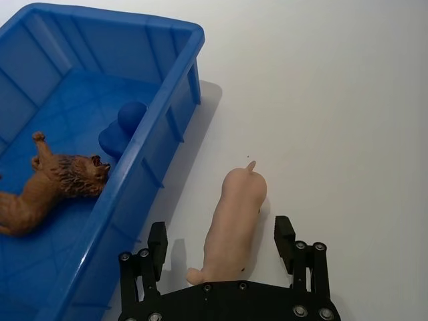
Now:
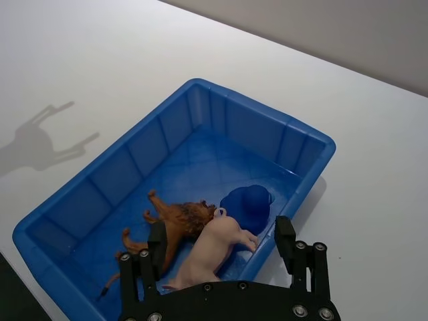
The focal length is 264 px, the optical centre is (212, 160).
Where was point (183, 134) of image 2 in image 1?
[48, 81]
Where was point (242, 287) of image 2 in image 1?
on the gripper
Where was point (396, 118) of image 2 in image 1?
[281, 10]
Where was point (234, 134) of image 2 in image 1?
[108, 66]
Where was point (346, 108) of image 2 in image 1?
[230, 14]
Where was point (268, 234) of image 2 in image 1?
[133, 137]
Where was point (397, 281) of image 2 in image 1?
[307, 160]
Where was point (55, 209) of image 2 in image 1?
out of view
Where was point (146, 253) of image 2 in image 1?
on the gripper
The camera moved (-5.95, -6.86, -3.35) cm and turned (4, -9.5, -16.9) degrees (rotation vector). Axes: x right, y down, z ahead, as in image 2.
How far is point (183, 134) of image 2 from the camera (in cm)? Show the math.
Same point in image 1: (48, 81)
Lens distortion: small
Without the rotation = (48, 81) rotated by (-4, 9.5, 16.9) degrees = (129, 72)
Shift in y = 72 - 134 = -62 px
Pixels from centre = 72 - 160 = -88 px
Depth = (focal length * move down - pixels from centre * move ahead) / shift = (264 * (-6.86) - (-88) * (-3.35)) / (-62) = (-1811.04 - 294.8) / (-62) = -2105.84 / (-62) = 34.0 cm
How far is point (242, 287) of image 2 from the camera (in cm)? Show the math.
Same point in image 1: it moves with the camera, so can't triangulate
Depth ~ 11.4 cm
